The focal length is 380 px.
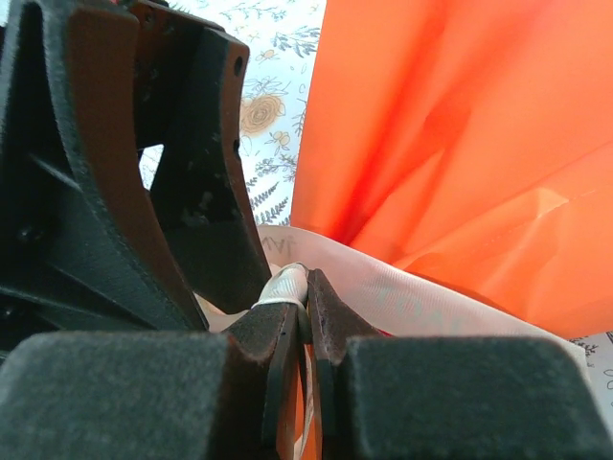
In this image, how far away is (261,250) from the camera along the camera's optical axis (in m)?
0.157

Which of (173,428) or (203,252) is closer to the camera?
(173,428)

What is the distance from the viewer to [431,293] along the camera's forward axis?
13.2 cm

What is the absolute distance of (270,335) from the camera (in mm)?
82

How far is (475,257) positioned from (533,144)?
57 mm

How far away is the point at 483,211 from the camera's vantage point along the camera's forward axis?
15.9 cm

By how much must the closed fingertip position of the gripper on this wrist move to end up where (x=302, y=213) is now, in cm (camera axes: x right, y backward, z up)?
(-0.1, -3.3, 2.6)

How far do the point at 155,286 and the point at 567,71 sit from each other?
18.3 cm

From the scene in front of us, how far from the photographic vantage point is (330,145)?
0.177 metres

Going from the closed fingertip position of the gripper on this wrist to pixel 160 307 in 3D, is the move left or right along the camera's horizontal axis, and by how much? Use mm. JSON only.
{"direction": "left", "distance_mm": 40}

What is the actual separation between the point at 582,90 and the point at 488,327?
111 mm

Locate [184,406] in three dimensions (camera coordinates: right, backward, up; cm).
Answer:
(-1.1, -3.4, -1.6)

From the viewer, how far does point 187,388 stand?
0.034 metres

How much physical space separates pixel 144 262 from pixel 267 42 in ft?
1.125

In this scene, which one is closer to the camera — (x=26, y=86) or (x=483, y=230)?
(x=26, y=86)

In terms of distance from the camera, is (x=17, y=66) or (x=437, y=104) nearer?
(x=17, y=66)

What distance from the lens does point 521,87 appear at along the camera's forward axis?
16.5 centimetres

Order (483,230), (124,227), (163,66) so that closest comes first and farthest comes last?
(124,227) < (163,66) < (483,230)

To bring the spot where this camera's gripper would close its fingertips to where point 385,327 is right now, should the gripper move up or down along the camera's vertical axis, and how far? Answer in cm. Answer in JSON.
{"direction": "down", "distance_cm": 1.8}

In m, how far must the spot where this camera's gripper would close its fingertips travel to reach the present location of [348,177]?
0.056

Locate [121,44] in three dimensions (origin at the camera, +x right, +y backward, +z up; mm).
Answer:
(-42, -83, 41)

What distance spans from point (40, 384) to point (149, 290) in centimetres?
7.4

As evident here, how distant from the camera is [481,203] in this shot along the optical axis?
161 mm

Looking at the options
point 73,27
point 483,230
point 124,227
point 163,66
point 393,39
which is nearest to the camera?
point 73,27

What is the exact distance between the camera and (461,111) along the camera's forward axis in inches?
7.00

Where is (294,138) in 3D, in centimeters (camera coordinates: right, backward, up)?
(-1.1, -30.2, 7.2)

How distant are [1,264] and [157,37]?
0.252 feet
